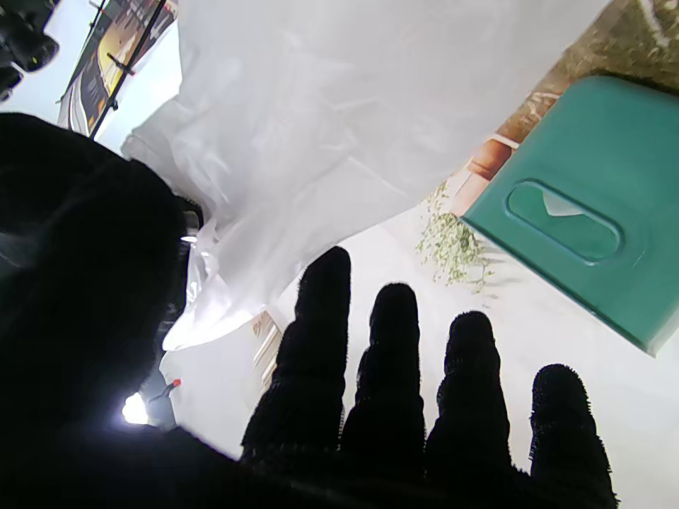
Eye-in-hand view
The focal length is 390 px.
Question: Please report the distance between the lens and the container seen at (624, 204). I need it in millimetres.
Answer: 229 mm

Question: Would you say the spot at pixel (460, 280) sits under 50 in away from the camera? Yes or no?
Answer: yes

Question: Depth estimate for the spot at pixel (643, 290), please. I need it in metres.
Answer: 0.221 m

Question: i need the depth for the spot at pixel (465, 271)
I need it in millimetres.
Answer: 702 mm

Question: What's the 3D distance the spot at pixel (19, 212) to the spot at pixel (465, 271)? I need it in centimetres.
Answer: 65.6 cm

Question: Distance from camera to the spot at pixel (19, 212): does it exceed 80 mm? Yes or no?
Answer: yes

